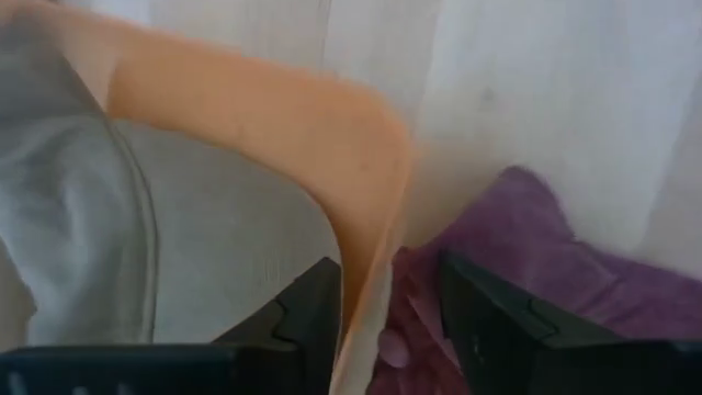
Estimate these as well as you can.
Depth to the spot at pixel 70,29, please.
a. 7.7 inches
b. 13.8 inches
a. 7.7 inches
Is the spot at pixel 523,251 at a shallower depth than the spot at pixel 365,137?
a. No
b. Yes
b. Yes
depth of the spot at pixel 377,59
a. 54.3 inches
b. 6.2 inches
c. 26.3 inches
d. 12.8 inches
b. 6.2 inches
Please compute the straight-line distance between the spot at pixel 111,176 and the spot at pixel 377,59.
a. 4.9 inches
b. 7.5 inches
a. 4.9 inches
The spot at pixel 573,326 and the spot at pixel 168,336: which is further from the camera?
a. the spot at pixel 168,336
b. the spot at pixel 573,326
a. the spot at pixel 168,336
